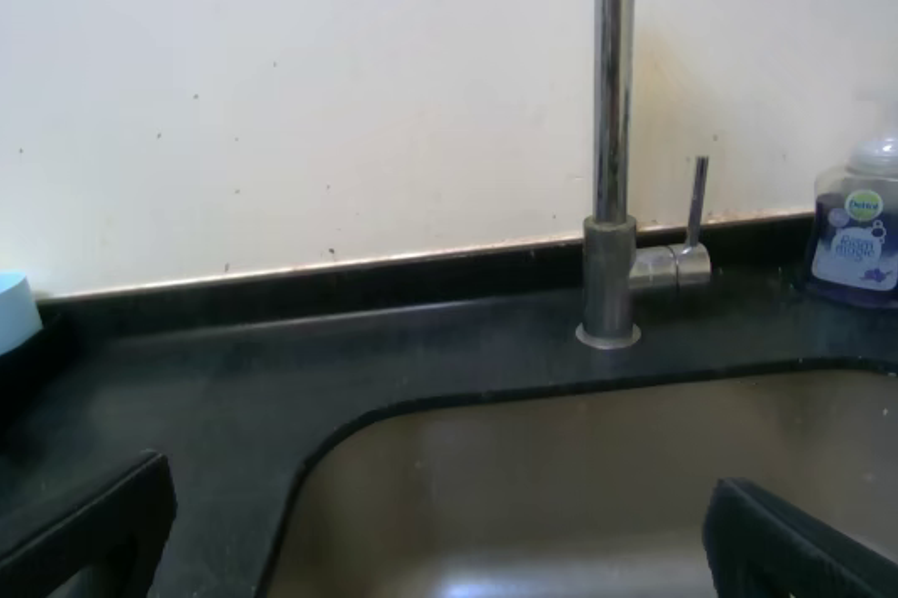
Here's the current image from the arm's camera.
Question: Scanning the image from right to left, is the soap bottle at 880,197 passed before the faucet?
Options: yes | no
Answer: yes

Question: Suppose the picture is shown in a mirror. Does the faucet then appear on the left?
Options: yes | no
Answer: yes

